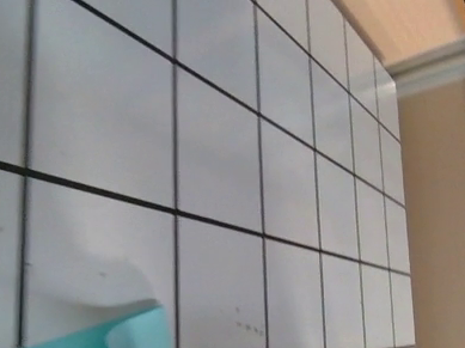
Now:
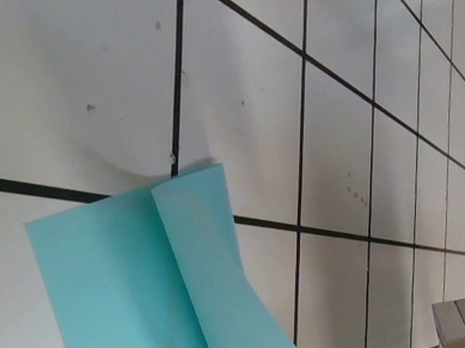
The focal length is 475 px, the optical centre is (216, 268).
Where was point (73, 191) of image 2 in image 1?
out of view
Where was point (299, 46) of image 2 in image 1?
[169, 206]
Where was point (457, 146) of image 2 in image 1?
[369, 249]
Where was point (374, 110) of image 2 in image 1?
[265, 242]
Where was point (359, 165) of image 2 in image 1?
[250, 299]
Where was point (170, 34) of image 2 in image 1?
[12, 234]
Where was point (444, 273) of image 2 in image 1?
out of view
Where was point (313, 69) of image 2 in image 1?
[188, 223]
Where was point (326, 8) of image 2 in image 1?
[201, 164]
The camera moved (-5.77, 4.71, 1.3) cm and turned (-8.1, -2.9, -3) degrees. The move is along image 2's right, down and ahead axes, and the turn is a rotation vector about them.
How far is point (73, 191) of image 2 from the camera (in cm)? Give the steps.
In image 1: out of view, so can't triangulate
Depth by eye ≈ 16.0 cm
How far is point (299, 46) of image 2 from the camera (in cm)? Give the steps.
In image 1: (169, 206)
Lens distortion: small
Corrected for the turn = (169, 206) rotated by (8.1, 2.9, 3) degrees = (197, 134)
Disparity in x = 197 - 299 = -102 px
Pixels from centre = 197 - 216 = -19 px
Depth = (focal length · move right - pixels from centre · move ahead) / disparity = (475 · (-5.77) - (-19) · 1.3) / (-102) = (-2740.75 - (-24.7)) / (-102) = -2716.05 / (-102) = 26.6 cm
